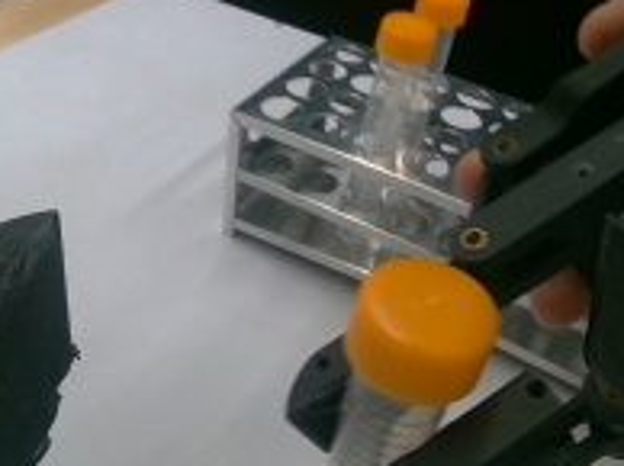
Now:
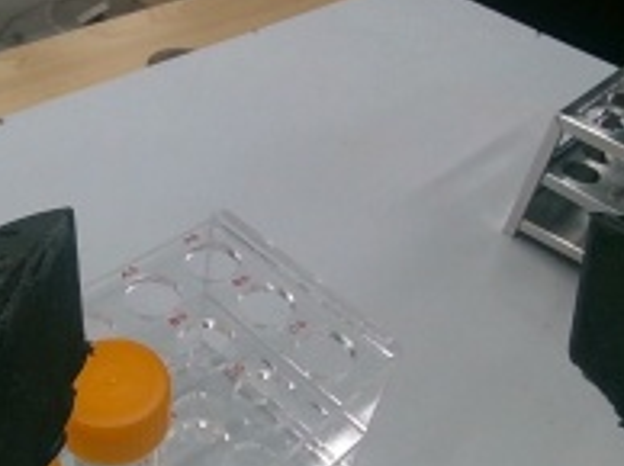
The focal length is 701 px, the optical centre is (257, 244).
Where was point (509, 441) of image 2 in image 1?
[211, 453]
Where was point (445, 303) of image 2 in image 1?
[156, 319]
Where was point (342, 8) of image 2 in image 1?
[77, 23]
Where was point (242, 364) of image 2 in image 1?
out of view
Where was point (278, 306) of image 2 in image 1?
out of view
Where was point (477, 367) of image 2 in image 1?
[184, 381]
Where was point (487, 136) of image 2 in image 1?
[216, 136]
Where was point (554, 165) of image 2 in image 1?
[254, 160]
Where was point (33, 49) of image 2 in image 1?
out of view
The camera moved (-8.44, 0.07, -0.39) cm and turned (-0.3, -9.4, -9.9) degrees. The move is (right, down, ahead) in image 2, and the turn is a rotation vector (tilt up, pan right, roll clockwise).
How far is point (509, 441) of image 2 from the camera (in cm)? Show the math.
In image 1: (211, 453)
Lens distortion: small
Corrected for the turn = (211, 453) rotated by (0.3, 9.4, 9.9) degrees = (291, 448)
Shift in x = 291 - 509 = -218 px
Pixels from centre = 291 - 257 = 34 px
Depth = (focal length * move right - pixels from centre * move ahead) / shift = (701 * (-8.44) - 34 * (-0.39)) / (-218) = (-5916.44 - (-13.26)) / (-218) = -5903.18 / (-218) = 27.1 cm
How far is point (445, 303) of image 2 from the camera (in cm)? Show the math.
In image 1: (156, 319)
Lens distortion: small
Corrected for the turn = (156, 319) rotated by (0.3, 9.4, 9.9) degrees = (260, 306)
Shift in x = 260 - 445 = -185 px
Pixels from centre = 260 - 257 = 3 px
Depth = (focal length * move right - pixels from centre * move ahead) / shift = (701 * (-8.44) - 3 * (-0.39)) / (-185) = (-5916.44 - (-1.17)) / (-185) = -5915.27 / (-185) = 32.0 cm
